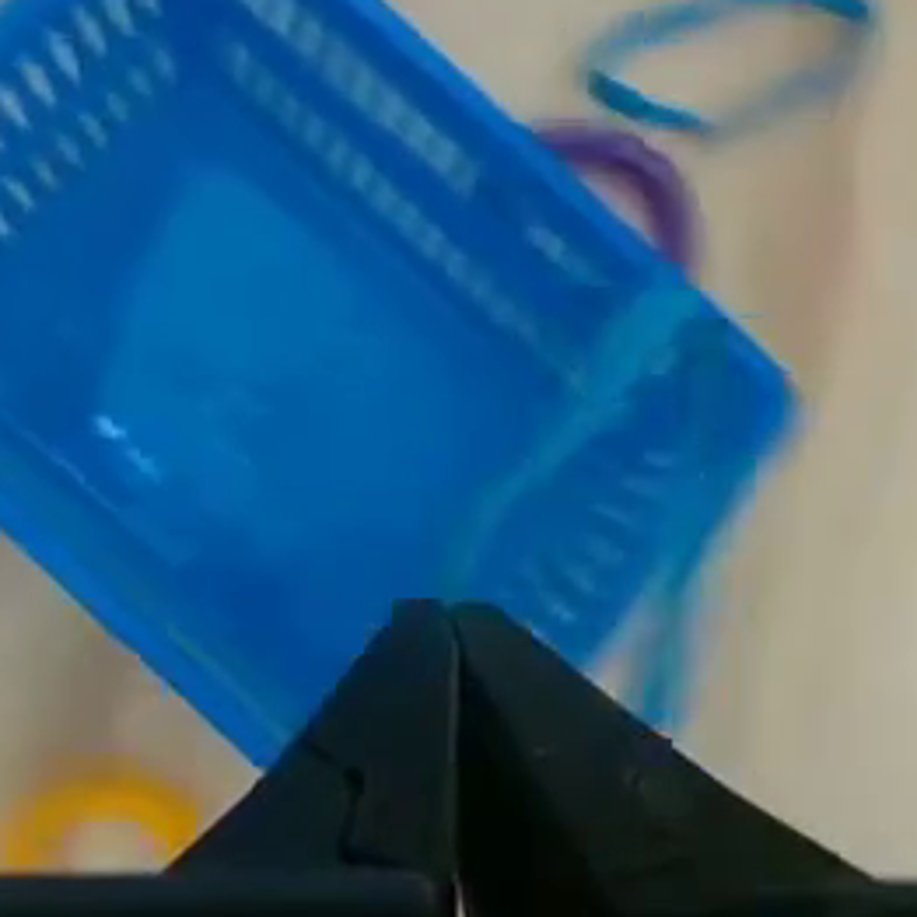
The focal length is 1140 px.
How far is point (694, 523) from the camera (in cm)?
19.8
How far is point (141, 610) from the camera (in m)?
0.189
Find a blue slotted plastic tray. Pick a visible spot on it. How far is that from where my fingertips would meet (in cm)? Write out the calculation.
Where the fingertips would meet: pixel (466, 642), depth ≈ 10.9 cm
Blue slotted plastic tray: pixel (218, 288), depth ≈ 24.9 cm
Forward = object depth − fingertip depth = 24.9 − 10.9 = 14.0 cm
Right of the fingertips ≈ -4.1 cm
Down from the fingertips ≈ -5.4 cm
Distance = √(forward² + right² + down²) = √(14.0² + (-4.1)² + (-5.4)²) = 15.6 cm
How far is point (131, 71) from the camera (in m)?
0.238
